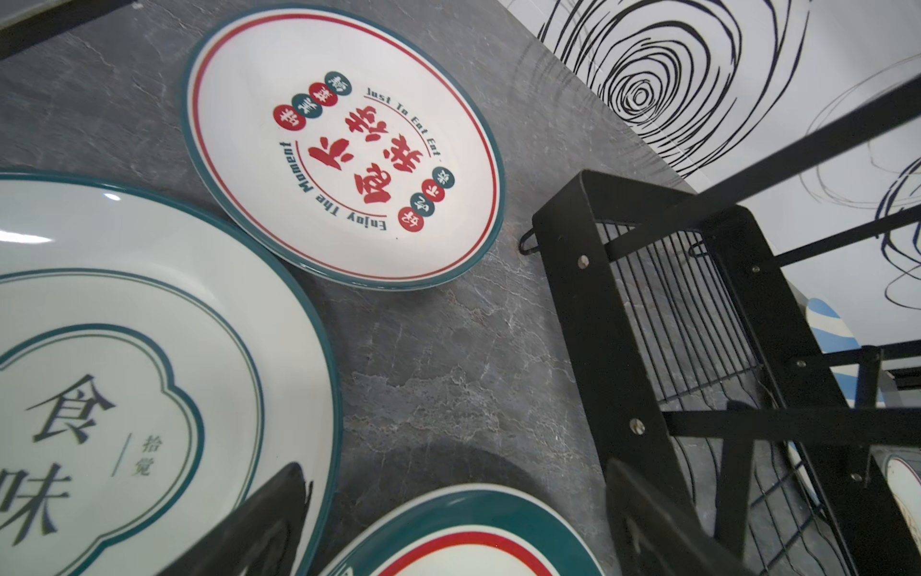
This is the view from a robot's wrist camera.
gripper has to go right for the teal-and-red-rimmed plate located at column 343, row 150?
nope
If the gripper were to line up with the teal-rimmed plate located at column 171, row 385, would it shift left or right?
left
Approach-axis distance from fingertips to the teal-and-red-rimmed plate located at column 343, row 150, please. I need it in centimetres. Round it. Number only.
17
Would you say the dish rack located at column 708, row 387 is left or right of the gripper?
right
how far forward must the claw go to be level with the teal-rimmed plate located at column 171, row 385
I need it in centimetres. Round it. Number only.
4
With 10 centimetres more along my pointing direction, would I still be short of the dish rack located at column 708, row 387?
yep
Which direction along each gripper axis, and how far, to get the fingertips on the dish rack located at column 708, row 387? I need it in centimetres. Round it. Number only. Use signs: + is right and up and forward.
25, -14, 19
